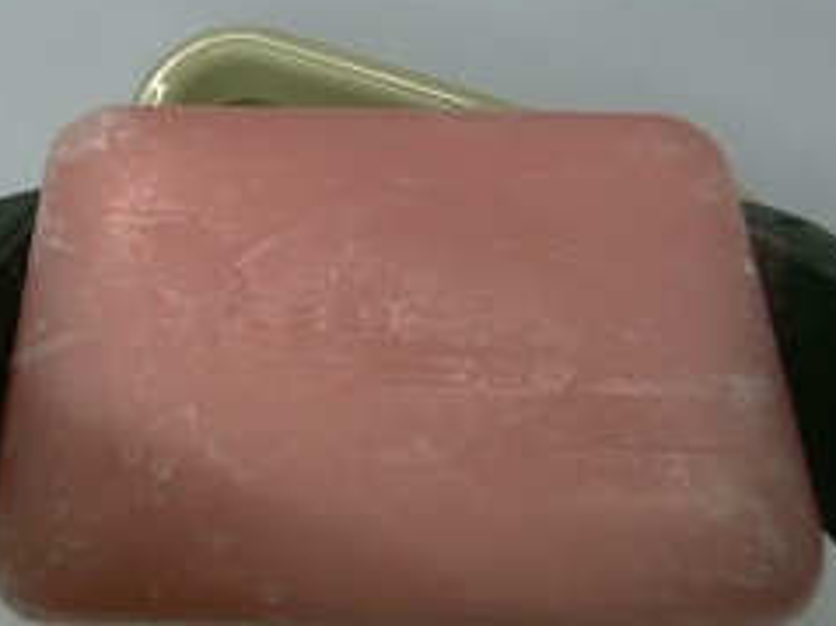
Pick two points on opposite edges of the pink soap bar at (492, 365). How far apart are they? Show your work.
Real size ≈ 7.1 cm
Edges: (15, 365), (778, 365)
Size in the image = 778 − 15 = 763 px
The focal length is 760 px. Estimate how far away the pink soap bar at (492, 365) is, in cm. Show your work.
Distance = focal length × real size ÷ size in the image = 760 × 7.1 ÷ 763 = 7.1 cm
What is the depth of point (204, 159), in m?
0.078
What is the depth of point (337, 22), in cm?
19.0
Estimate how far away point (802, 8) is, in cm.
17.5
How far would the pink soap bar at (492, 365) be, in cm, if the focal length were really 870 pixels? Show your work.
Distance = focal length × real size ÷ size in the image = 870 × 7.1 ÷ 763 = 8.1 cm
